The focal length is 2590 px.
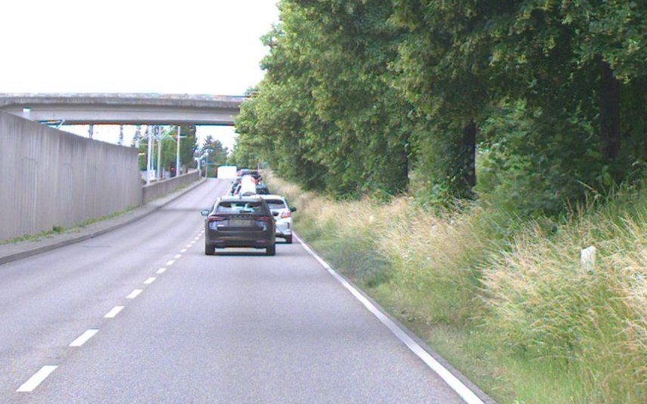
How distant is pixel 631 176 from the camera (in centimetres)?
2782

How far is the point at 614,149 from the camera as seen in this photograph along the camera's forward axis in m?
28.4

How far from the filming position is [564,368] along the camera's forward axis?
20.9 metres

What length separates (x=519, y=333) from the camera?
80.9ft

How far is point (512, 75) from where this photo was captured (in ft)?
101

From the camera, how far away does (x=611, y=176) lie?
28.7 metres

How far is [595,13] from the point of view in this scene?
26.6 metres
